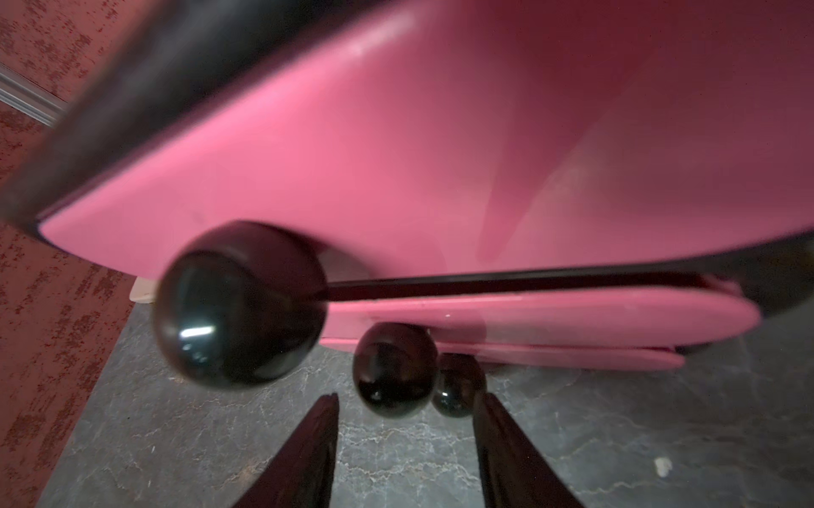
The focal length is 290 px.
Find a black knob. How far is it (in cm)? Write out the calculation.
Location: (394, 358)
Edge pixels: (352, 365), (435, 375)
Size in pixels = sqrt((435 - 352)^2 + (375 - 365)^2) = 84 px
Physical size: about 2.8 cm
Depth = focal length * physical size / size in pixels = 290 * 2.8 / 84 = 9.7 cm
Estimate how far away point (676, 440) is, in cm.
12.4
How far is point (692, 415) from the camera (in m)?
0.125
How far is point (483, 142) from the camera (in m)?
0.038
